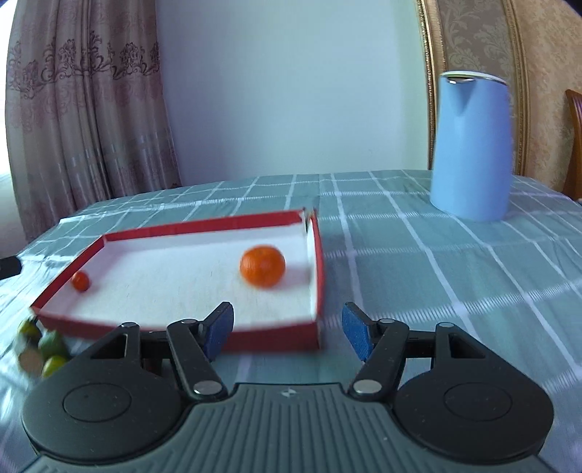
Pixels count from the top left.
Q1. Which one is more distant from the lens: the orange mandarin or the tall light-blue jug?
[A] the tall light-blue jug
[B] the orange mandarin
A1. [A] the tall light-blue jug

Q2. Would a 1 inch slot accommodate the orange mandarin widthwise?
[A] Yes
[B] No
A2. [B] No

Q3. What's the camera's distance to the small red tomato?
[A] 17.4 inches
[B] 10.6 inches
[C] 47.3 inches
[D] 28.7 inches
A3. [B] 10.6 inches

